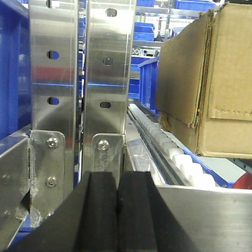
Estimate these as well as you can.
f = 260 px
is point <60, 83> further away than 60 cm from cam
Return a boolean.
false
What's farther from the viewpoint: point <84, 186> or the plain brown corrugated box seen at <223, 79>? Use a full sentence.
Checking point <84, 186> against the plain brown corrugated box seen at <223, 79>, the farther from the camera turns out to be the plain brown corrugated box seen at <223, 79>.
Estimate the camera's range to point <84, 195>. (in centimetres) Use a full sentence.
Point <84, 195> has a depth from the camera of 9.1 cm.
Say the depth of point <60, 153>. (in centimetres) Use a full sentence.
The estimated depth of point <60, 153> from the camera is 28.3 cm.
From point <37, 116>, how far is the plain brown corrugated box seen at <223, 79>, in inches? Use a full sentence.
The vector from point <37, 116> to the plain brown corrugated box seen at <223, 79> has a length of 8.9 in.
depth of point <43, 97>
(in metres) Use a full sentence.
The distance from the camera to point <43, 97> is 0.272 m.
